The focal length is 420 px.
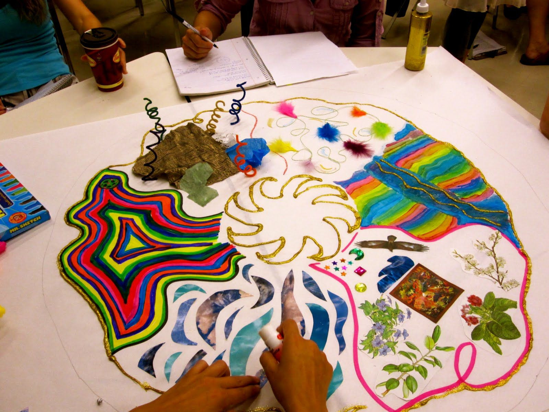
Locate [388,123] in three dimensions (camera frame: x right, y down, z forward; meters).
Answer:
(0.31, -0.22, 1.15)

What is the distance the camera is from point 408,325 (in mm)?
739

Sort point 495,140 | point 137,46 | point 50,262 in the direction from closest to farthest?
point 50,262 → point 495,140 → point 137,46

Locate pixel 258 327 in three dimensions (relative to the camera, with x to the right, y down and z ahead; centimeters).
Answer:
(-3, 21, 75)

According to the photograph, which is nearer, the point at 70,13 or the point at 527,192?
the point at 527,192

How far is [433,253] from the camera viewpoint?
85 cm

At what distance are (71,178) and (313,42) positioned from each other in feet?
2.90

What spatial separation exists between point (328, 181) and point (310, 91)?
37cm

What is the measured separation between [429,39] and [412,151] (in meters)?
2.08

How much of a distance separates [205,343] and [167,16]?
9.89ft

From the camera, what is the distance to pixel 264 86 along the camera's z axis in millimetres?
1278

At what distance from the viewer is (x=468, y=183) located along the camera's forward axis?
0.98 metres

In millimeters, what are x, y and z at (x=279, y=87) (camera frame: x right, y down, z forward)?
(15, -353, 1270)

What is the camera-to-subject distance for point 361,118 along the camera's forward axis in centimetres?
116

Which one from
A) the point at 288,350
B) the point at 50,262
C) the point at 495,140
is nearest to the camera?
the point at 288,350

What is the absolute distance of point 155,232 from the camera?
35.5 inches

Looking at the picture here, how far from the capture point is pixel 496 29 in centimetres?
289

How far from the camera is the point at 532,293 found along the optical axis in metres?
0.77

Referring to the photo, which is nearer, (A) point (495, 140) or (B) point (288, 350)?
(B) point (288, 350)

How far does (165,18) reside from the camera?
315cm

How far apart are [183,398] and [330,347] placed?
0.25 meters

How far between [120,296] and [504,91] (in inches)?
92.6

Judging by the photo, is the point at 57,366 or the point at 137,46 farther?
the point at 137,46
